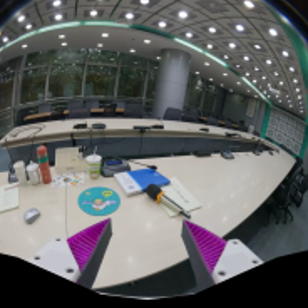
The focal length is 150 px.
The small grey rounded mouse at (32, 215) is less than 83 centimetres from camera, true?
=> yes
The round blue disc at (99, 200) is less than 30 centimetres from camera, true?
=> no
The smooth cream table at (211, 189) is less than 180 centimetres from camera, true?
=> yes
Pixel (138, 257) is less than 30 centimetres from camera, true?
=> no
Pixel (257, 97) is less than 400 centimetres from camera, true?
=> no
